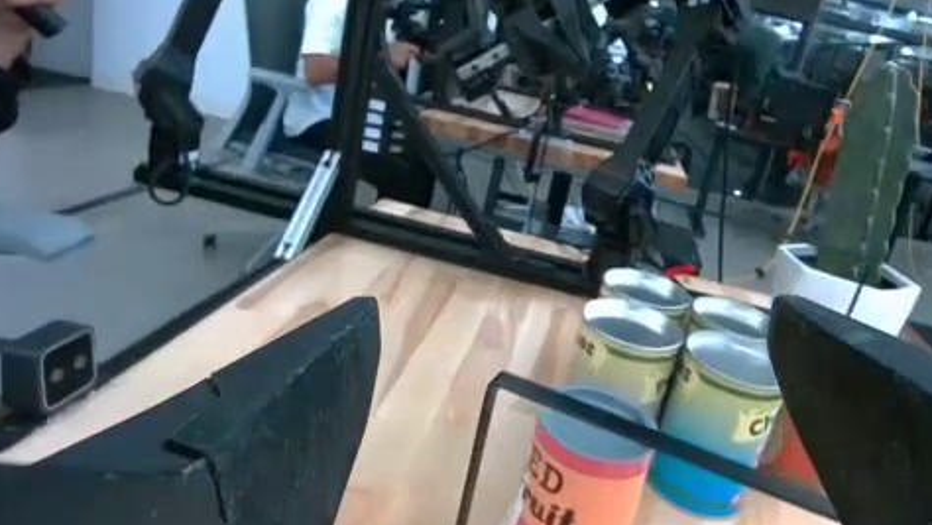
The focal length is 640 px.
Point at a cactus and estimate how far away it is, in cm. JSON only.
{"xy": [881, 115], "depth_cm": 60.4}
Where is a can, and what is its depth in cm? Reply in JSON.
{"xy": [577, 508], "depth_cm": 30.1}
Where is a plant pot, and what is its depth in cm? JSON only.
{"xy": [885, 301], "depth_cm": 62.0}
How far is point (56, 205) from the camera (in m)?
2.610
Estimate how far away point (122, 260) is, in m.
2.292
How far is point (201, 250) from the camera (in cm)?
250.6
